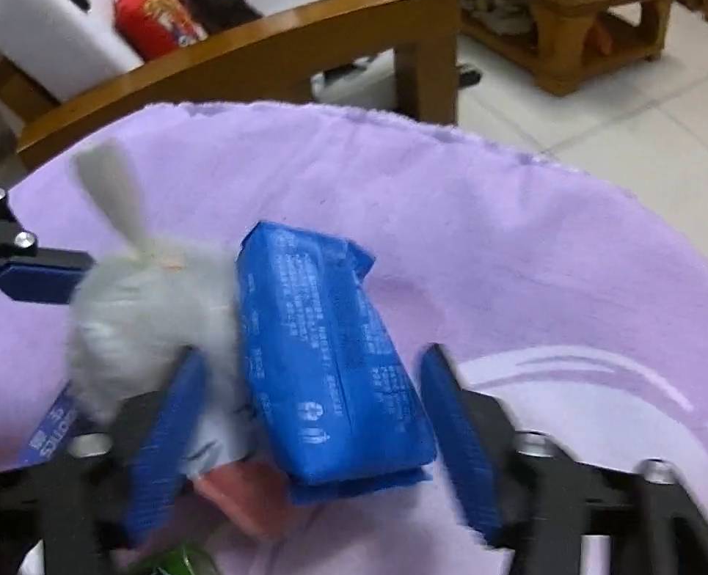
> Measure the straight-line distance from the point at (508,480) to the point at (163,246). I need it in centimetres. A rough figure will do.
~10 cm.
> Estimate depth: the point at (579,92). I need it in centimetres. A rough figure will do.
~135 cm.
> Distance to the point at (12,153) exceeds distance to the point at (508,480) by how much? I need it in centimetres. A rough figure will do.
~90 cm.
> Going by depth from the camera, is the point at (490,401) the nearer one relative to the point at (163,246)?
Yes.
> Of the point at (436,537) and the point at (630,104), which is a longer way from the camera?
The point at (630,104).
